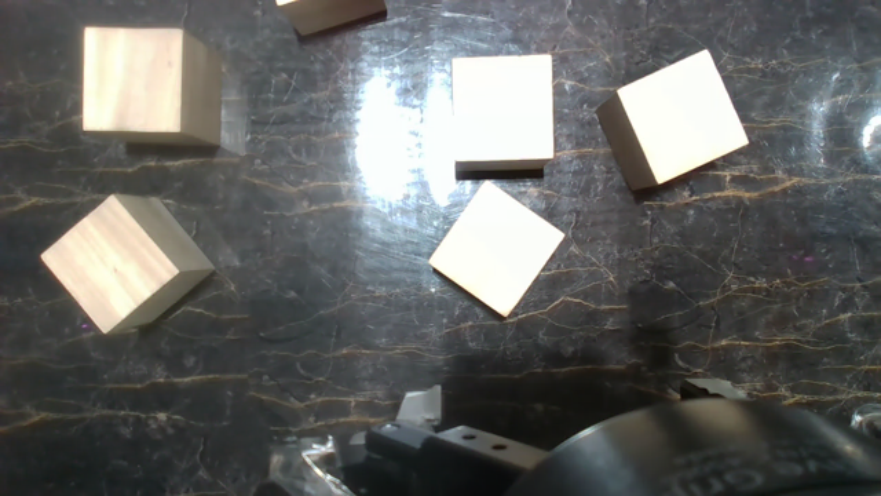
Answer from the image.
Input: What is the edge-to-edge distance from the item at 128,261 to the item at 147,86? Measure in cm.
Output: 3.3 centimeters
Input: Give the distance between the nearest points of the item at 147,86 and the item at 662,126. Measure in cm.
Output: 24.6 centimeters
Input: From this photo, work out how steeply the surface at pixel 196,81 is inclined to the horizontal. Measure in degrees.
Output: 88 deg
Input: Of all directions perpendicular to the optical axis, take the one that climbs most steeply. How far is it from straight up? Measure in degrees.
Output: 89 deg
